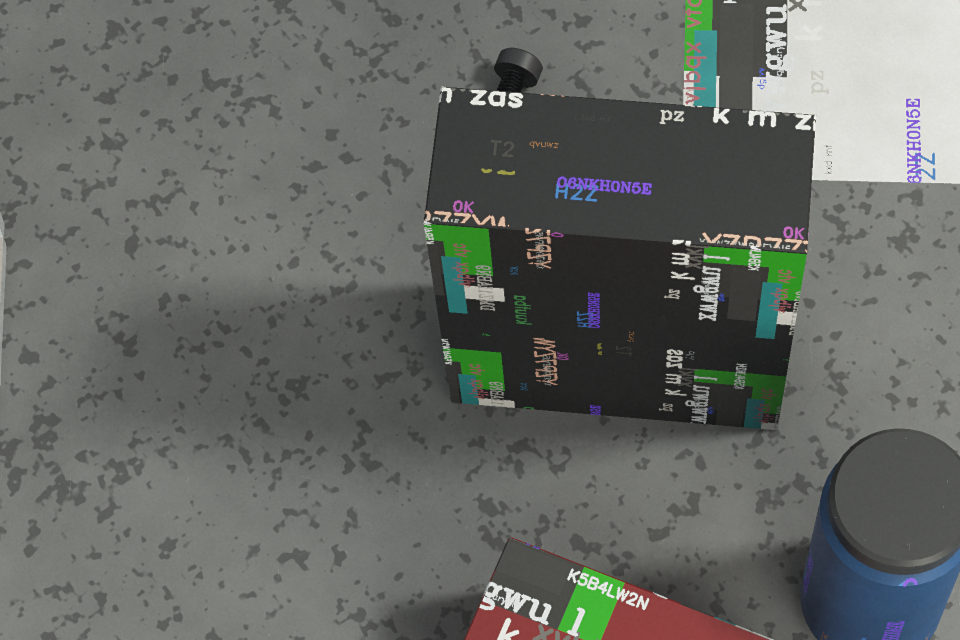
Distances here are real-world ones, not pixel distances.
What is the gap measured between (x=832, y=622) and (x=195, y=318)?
13.44 inches

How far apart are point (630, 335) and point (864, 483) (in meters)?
0.13

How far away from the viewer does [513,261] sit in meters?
1.09

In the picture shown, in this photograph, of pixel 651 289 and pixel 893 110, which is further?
pixel 893 110

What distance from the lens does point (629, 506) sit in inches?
48.31

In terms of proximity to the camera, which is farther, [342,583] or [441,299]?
[342,583]

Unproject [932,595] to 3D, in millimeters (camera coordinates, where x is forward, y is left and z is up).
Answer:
(1099, -188, -114)

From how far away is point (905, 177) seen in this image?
128.5 centimetres

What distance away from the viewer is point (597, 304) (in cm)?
112.2

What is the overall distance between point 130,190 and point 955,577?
453 millimetres

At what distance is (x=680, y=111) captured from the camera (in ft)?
3.53

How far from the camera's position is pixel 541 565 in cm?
114.0

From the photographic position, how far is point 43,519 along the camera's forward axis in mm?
1238

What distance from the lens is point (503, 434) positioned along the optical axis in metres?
1.24

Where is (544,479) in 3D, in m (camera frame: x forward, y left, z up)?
(1.234, -0.030, -0.074)

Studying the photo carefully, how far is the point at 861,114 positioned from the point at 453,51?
0.672ft

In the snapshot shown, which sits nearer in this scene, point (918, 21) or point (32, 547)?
point (32, 547)
